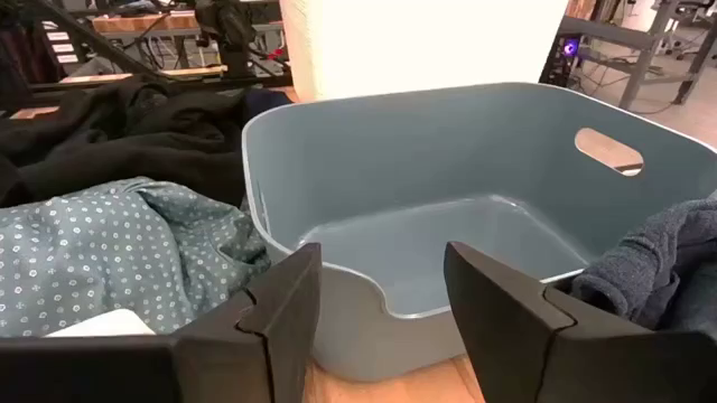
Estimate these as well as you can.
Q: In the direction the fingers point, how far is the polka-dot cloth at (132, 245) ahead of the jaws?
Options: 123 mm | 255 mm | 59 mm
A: 123 mm
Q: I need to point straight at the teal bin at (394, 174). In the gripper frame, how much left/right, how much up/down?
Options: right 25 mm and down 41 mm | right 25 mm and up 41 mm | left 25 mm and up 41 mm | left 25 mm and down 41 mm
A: right 25 mm and down 41 mm
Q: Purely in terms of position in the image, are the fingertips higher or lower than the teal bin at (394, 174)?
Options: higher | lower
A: lower
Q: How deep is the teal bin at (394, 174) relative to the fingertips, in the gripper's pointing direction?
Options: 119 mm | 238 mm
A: 238 mm
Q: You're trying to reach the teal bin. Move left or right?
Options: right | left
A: right
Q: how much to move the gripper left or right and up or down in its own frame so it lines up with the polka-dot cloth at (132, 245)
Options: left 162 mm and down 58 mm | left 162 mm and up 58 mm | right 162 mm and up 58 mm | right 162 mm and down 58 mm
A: left 162 mm and down 58 mm
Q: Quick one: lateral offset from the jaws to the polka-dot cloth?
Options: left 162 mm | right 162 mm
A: left 162 mm
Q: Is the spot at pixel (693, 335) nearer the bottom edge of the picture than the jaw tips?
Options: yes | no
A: yes
